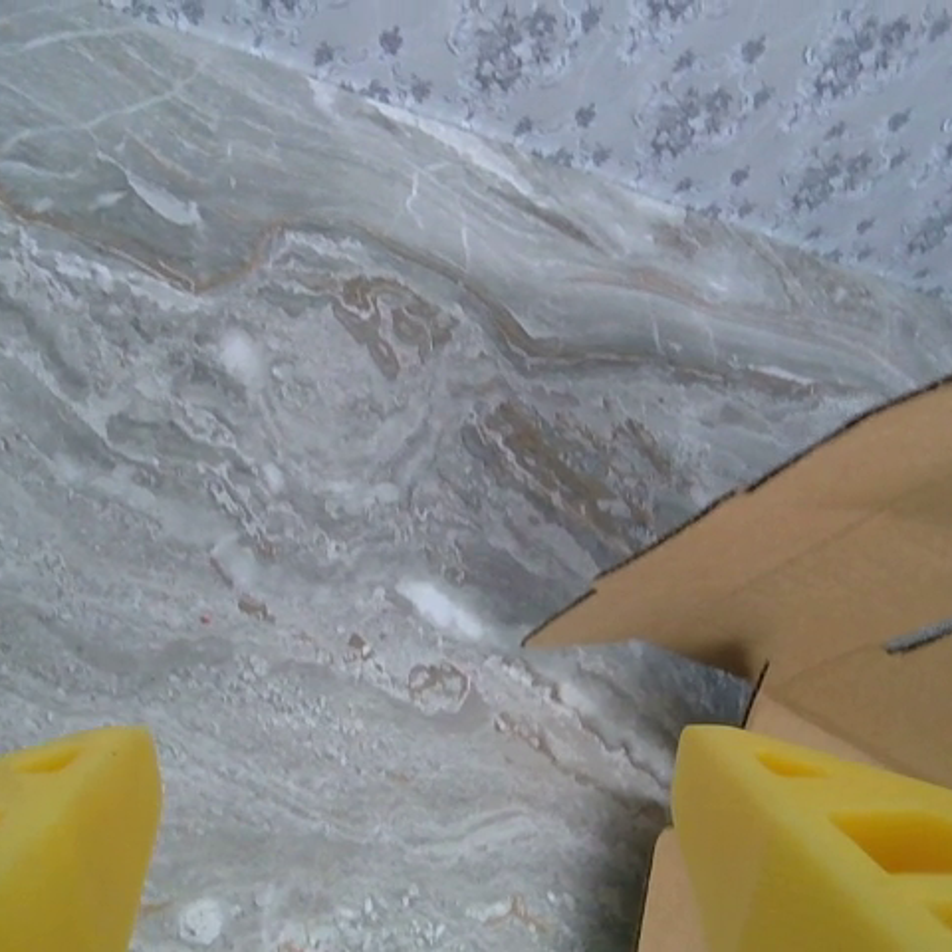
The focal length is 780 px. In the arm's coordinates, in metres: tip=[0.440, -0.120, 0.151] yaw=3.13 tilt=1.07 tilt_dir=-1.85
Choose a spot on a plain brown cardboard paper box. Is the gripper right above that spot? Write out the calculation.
Plain brown cardboard paper box: at (762, 605)
Where the gripper would land: (191, 867)
Gap right in the picture: about 0.141 m
Gap up in the picture: about 0.070 m
Picture right, in the arm's axes = (cos(yaw), sin(yaw)) = (cos(3.13), sin(3.13)) = (-1.000, 0.012)
Picture up, in the arm's axes = (-sin(yaw), cos(yaw)) = (-0.012, -1.000)
Move = gap right * picture right + gap up * picture up = 0.141 * (-1.000, 0.012) + 0.070 * (-0.012, -1.000) = (-0.142, -0.068) m
New position = tip + move = (0.440, -0.120) + (-0.142, -0.068) = (0.298, -0.188) m
Distance to move = sqrt((-0.142)^2 + (-0.068)^2) = 0.157 m
Lined up (within 0.02 m)? 0.157 >= 0.02, so no
